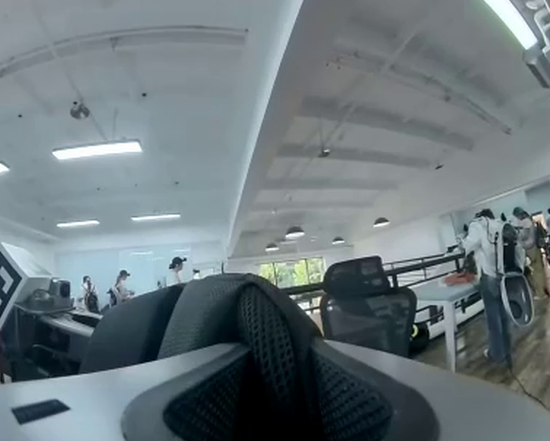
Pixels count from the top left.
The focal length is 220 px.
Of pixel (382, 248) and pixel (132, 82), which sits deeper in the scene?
Pixel (382, 248) is further away.

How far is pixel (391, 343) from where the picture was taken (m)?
Depth: 0.85 m.

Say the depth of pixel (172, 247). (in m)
It's roughly 5.88 m from the lens.

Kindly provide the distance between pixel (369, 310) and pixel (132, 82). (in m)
3.48 m or so.

